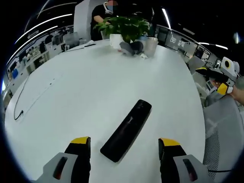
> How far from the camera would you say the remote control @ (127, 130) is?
14.9 cm
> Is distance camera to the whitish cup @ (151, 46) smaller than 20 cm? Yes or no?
no
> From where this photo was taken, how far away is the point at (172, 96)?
24.6 cm
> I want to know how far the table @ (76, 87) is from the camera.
22.4 cm
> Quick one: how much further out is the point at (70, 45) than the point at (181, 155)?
133.5 cm
